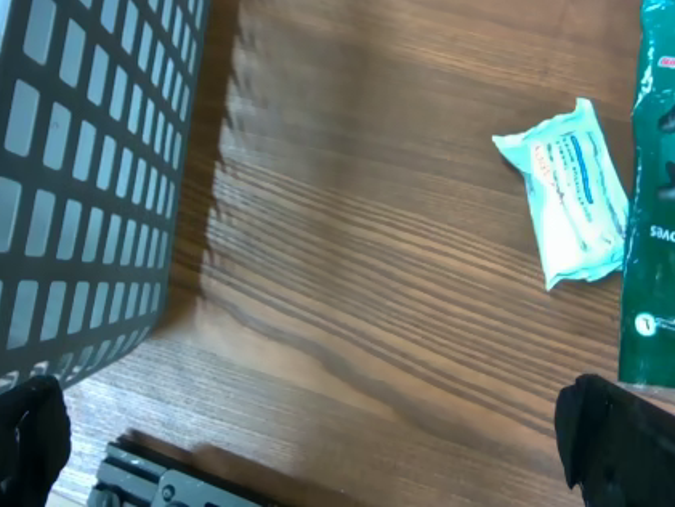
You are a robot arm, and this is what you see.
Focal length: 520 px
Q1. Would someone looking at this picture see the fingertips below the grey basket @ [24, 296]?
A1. Yes.

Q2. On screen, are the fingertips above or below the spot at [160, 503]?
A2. The fingertips appear above the spot at [160, 503] in the picture.

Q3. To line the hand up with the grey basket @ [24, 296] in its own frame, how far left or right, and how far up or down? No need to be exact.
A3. It's 116 mm to the left and 45 mm down in the gripper's frame.

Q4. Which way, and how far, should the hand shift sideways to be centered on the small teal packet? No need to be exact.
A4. 168 mm to the right, approximately.

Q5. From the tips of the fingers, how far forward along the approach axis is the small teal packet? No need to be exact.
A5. 275 mm.

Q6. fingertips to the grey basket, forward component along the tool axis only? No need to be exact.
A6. 99 mm along the approach axis.

